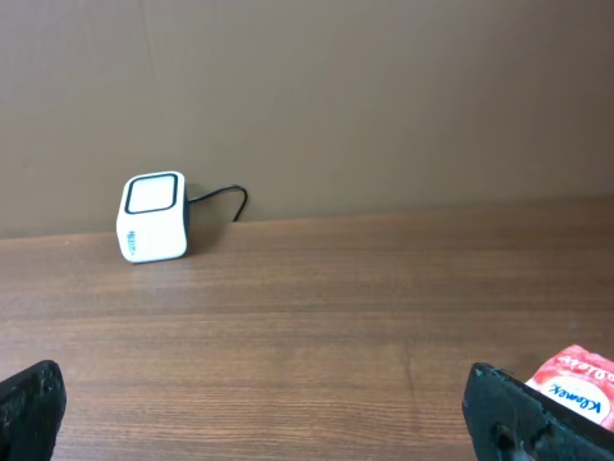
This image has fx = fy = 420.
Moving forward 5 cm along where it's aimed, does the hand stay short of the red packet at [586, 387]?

yes

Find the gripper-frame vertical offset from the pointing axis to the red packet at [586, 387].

Go 12.9 cm down.

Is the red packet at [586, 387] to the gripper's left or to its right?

Right, no doubt.

